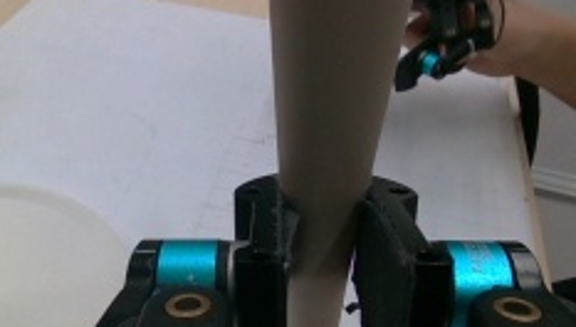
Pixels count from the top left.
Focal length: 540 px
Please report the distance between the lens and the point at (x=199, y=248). approx. 8 centimetres
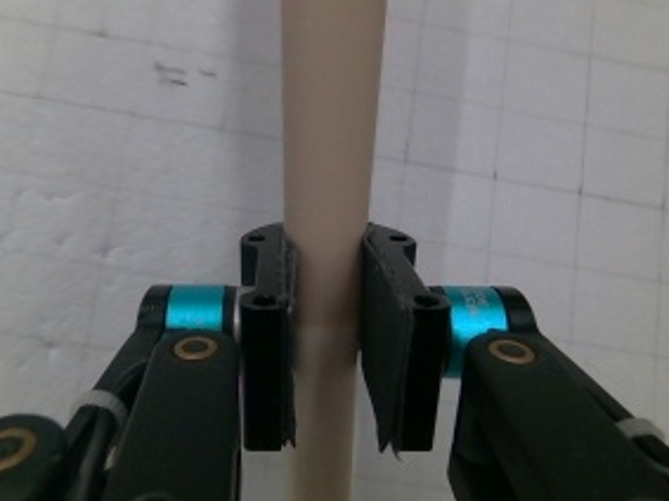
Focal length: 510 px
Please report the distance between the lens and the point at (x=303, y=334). approx. 9 centimetres
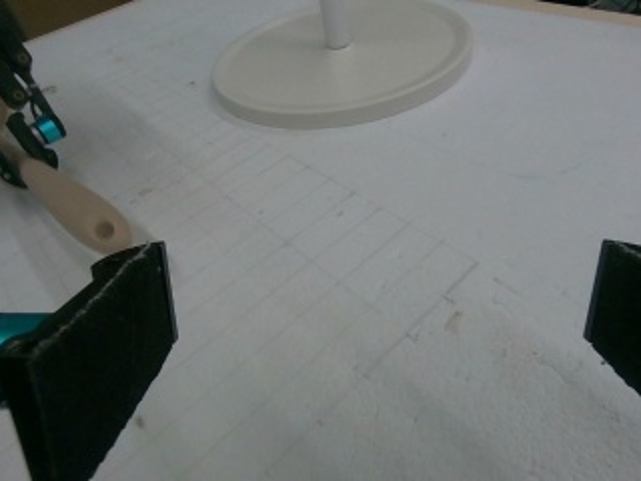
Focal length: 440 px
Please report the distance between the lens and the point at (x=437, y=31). approx. 34 centimetres
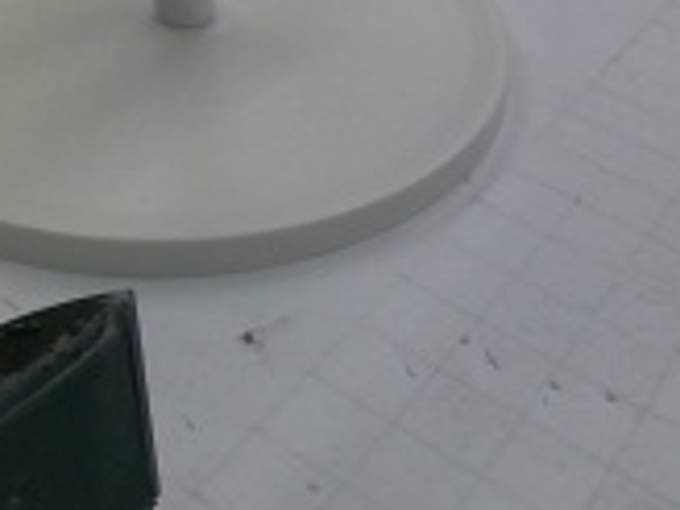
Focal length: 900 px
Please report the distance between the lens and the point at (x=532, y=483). approx. 20 centimetres
